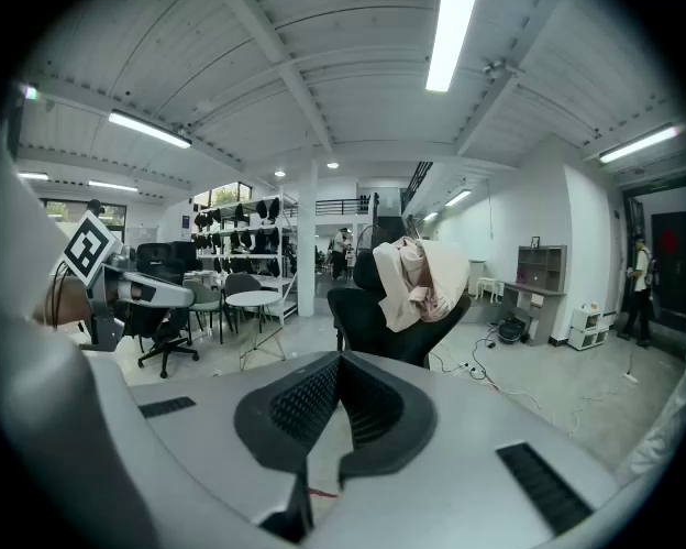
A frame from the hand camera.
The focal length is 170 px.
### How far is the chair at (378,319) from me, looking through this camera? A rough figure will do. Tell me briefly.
Somewhere near 2 ft.

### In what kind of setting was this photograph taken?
An indoor workshop or office space

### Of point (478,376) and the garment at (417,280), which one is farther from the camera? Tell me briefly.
It would be point (478,376).

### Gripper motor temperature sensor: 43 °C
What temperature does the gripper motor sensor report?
The gripper motor sensor reports a temperature of 43 °C.

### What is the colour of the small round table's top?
White

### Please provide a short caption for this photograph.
Gripper view of a spacious workspace

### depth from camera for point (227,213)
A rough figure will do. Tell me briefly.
8 ft or so.

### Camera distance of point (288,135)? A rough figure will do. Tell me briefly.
7 ft or so.

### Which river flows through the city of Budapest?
The Danube

